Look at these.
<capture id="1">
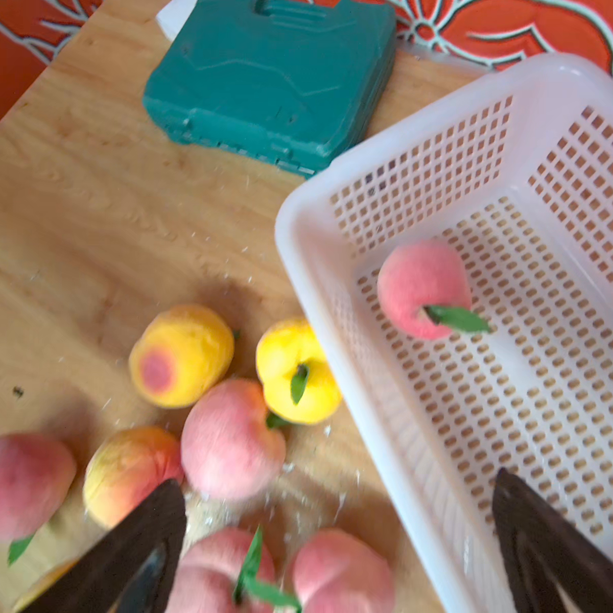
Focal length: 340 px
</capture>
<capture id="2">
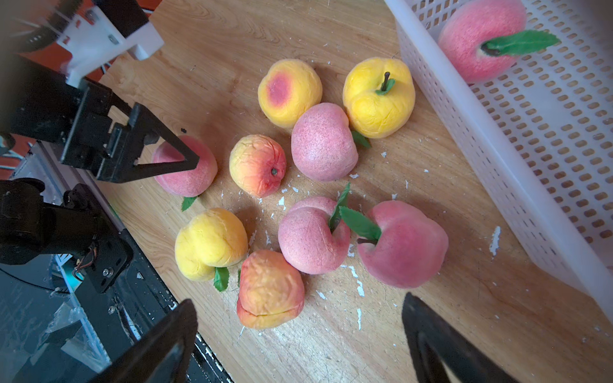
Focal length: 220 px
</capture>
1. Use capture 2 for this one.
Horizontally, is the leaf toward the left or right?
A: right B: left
A: right
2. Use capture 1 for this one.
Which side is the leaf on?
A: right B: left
A: right
